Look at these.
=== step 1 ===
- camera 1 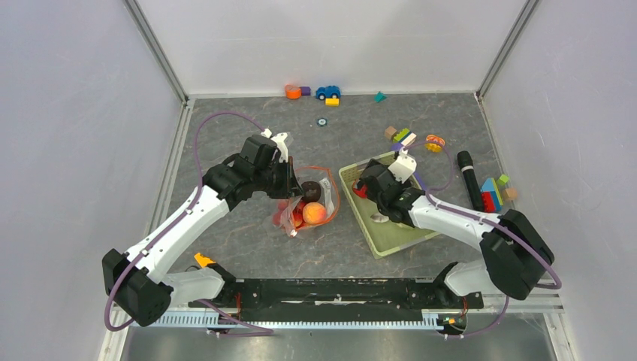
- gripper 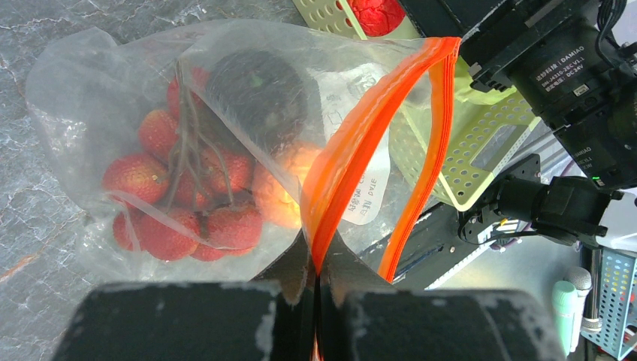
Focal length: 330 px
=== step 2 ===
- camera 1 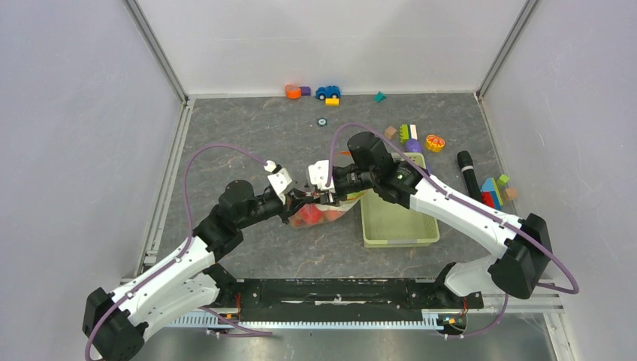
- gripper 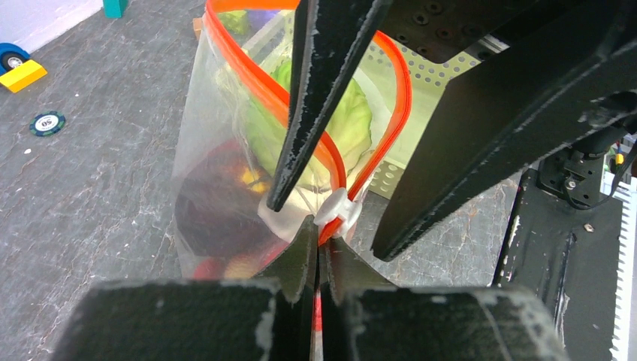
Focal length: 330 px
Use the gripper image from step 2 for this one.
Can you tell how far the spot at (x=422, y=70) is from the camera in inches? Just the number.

17.7

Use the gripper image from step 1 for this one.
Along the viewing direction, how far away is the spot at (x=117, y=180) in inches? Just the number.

9.8

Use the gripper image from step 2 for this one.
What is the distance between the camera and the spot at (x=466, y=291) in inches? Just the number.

1.3

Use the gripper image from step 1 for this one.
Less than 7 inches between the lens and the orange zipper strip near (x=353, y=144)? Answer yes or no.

Yes.

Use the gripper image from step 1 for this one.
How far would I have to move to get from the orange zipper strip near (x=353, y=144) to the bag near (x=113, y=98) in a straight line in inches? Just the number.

9.2

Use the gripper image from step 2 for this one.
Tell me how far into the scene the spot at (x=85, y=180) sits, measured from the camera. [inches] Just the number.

14.9

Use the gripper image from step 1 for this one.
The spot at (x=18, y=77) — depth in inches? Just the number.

8.8

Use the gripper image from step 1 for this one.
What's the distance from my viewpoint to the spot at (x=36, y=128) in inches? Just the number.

9.2

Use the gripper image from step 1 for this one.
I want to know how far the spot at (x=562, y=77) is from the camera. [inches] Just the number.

8.4

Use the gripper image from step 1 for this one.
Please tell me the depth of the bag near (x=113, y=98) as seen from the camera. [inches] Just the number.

9.8

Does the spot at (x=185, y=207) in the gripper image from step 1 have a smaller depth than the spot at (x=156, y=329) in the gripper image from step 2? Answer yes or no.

No.

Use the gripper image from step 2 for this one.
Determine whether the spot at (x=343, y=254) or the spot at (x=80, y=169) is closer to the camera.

spot at (x=343, y=254)

